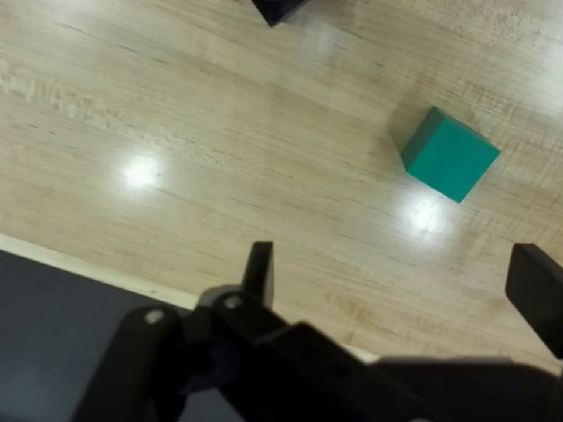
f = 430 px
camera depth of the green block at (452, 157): 27.5 cm
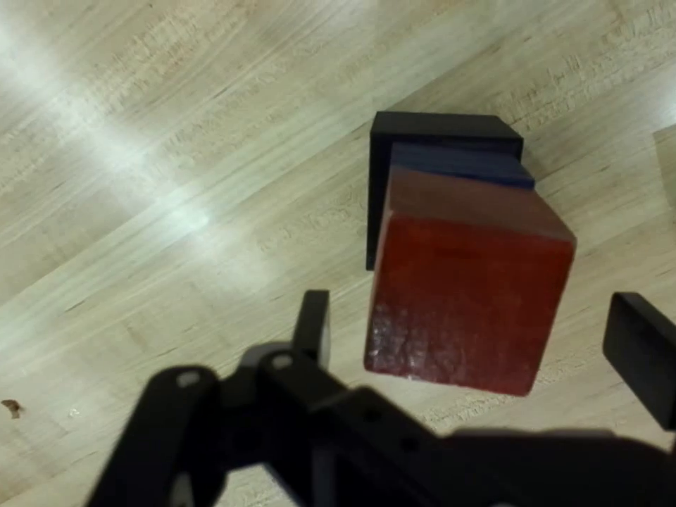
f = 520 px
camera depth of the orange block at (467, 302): 13.5 cm
